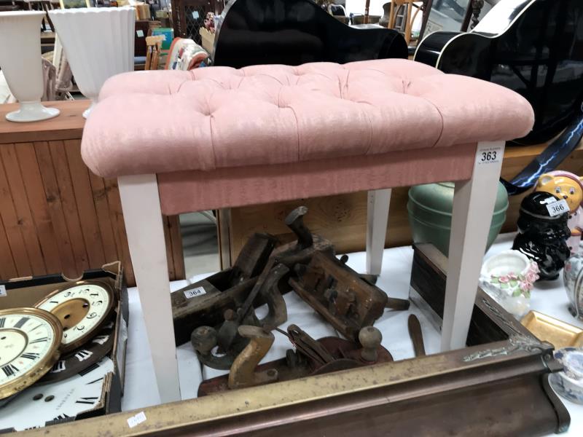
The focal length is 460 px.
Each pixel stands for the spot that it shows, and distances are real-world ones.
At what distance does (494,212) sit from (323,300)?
41 centimetres

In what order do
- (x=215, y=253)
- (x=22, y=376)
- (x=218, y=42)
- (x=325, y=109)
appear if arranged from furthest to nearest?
(x=215, y=253) > (x=218, y=42) > (x=22, y=376) > (x=325, y=109)

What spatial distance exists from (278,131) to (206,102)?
0.14m

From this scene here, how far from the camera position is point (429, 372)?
0.58 metres

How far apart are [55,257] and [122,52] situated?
429 millimetres

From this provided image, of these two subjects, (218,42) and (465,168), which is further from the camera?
(218,42)

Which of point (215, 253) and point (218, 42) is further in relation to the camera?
point (215, 253)

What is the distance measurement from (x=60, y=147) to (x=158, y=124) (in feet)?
1.45

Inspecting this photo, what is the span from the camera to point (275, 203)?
3.43ft

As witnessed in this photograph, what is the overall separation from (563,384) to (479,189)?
0.36 metres

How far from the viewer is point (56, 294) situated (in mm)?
821

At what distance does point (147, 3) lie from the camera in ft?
12.4

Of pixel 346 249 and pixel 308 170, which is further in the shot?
pixel 346 249

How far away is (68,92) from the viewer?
1.71 meters

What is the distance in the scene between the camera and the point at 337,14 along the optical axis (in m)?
2.54

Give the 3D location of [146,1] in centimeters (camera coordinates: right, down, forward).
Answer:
(-124, -185, 389)

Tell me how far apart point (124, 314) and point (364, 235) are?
605 millimetres

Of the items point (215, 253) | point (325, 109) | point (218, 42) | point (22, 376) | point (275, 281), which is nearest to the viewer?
point (325, 109)

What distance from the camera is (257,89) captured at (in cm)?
63

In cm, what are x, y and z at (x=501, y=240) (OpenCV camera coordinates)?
(56, 6, 122)

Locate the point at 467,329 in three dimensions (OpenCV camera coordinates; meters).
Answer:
(0.29, 0.18, 0.75)

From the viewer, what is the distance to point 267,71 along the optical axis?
30.5 inches

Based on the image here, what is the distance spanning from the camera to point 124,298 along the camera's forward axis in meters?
0.85
